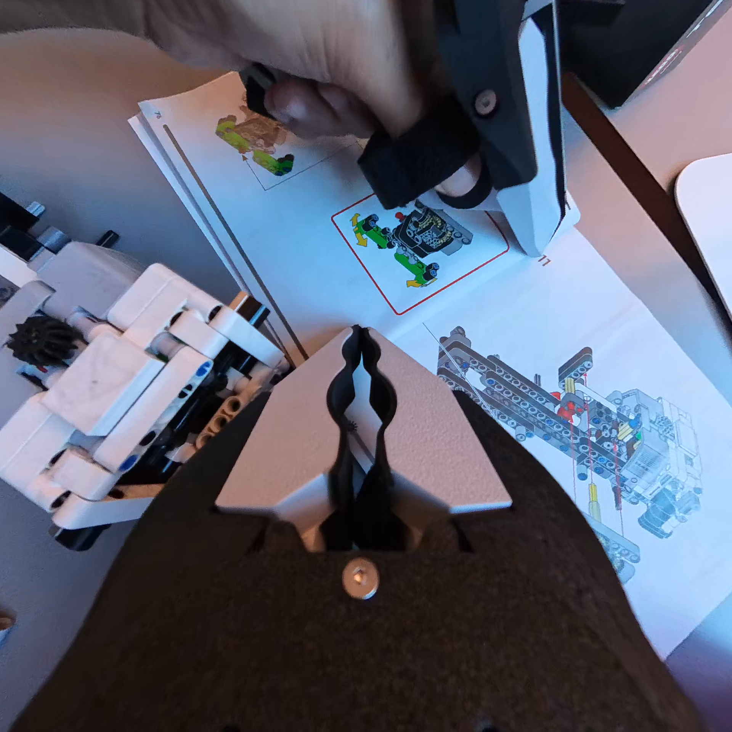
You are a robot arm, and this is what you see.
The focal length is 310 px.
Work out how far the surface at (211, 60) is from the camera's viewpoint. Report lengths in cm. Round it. 11 centimeters
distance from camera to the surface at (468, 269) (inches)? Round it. 6 inches
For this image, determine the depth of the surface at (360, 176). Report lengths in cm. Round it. 17 centimeters
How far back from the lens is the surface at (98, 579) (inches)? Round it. 5 inches
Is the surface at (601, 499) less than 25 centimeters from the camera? yes
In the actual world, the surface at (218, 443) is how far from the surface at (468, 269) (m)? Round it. 0.15 meters
